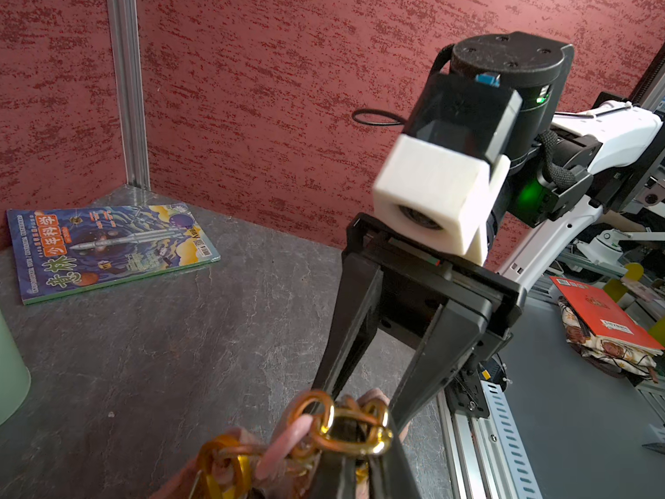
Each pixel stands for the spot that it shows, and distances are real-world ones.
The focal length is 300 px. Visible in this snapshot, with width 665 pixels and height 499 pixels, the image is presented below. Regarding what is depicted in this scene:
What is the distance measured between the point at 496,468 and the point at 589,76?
0.694 metres

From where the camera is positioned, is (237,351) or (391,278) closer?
(391,278)

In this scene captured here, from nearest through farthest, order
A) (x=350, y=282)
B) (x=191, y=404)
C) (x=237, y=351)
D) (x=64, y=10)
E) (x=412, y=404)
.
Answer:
(x=412, y=404), (x=350, y=282), (x=191, y=404), (x=237, y=351), (x=64, y=10)

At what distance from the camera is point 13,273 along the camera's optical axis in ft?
1.577

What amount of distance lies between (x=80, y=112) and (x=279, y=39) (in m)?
0.390

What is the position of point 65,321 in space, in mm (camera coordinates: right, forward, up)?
(-358, 441, -91)

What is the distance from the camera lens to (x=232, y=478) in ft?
0.353

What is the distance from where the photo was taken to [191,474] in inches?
4.69

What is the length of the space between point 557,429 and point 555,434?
13mm

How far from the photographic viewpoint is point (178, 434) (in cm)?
36.4

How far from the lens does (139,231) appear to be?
1.979 ft

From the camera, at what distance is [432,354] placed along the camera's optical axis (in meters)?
0.133

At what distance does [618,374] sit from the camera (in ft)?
2.020

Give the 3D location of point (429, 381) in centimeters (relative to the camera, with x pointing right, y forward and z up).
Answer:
(4.4, 13.0, -5.6)

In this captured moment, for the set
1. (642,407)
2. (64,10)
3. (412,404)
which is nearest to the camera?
(412,404)

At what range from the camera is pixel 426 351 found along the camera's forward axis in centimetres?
13.4

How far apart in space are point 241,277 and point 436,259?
48.7cm

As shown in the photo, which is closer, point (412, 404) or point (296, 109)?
point (412, 404)

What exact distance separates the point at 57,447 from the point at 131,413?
0.200 ft

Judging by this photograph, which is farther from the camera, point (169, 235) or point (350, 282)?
point (169, 235)

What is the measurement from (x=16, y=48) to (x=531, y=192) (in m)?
0.695

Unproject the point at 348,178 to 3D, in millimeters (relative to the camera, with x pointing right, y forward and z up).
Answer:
(42, 723, 161)

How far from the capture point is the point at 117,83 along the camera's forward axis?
0.663 meters
